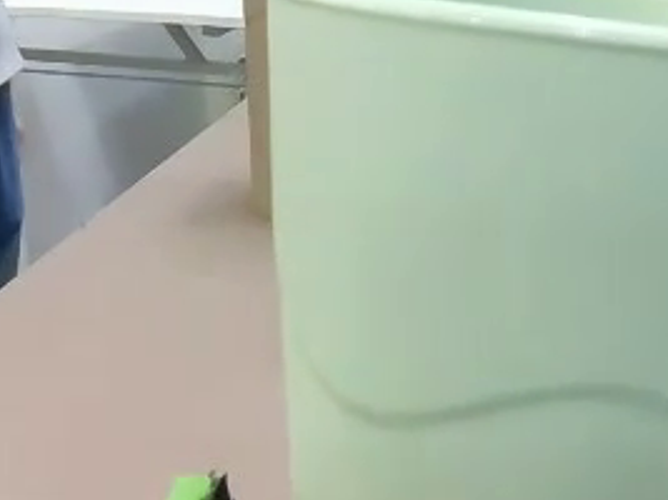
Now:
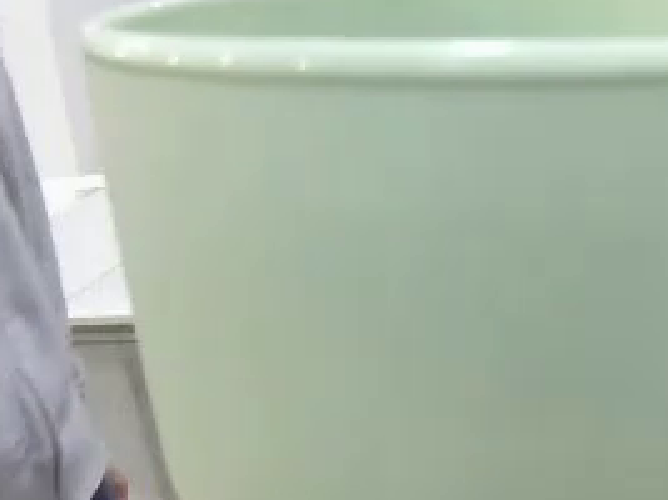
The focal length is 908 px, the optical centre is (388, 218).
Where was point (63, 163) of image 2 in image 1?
out of view
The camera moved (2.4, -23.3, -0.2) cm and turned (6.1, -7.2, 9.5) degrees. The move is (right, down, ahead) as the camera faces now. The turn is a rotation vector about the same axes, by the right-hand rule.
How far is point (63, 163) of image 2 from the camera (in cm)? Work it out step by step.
Same point in image 1: out of view, so can't triangulate
Depth by eye ≈ 203.4 cm
